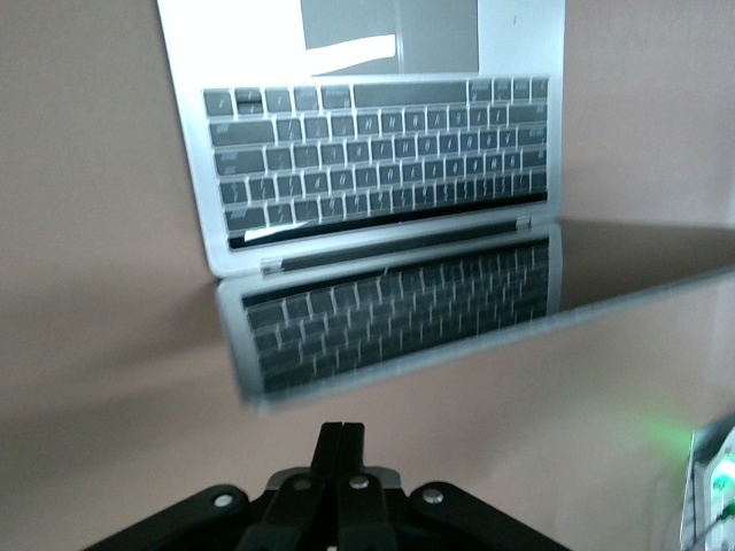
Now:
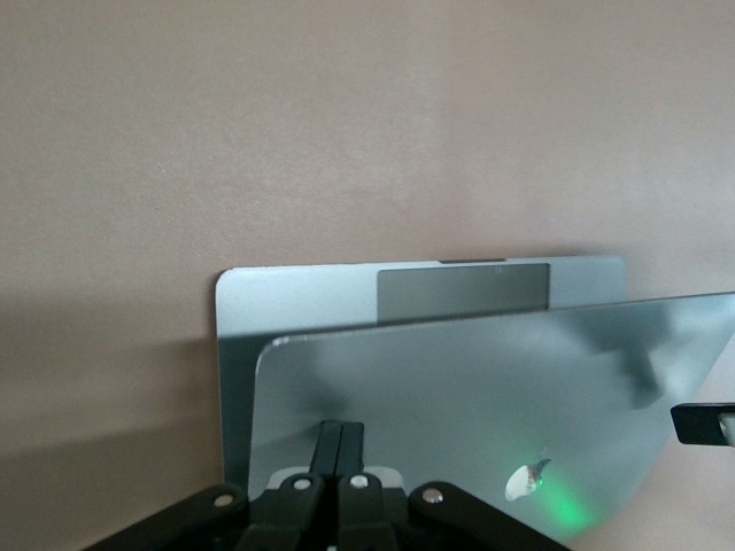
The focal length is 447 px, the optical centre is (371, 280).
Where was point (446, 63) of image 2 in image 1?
out of view
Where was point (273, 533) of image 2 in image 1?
on the gripper
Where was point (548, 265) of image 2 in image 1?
out of view
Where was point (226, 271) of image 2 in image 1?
out of view
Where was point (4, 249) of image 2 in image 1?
out of view
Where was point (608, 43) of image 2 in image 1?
out of view
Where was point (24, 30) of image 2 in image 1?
out of view
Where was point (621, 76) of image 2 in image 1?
out of view
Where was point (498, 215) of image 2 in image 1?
out of view
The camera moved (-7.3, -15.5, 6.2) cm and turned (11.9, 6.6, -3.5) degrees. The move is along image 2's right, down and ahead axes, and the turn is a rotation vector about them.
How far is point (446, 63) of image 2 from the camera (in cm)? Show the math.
In image 1: out of view, so can't triangulate
Depth ~ 26.3 cm
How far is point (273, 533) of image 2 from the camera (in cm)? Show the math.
In image 1: it moves with the camera, so can't triangulate
Depth ~ 9.1 cm
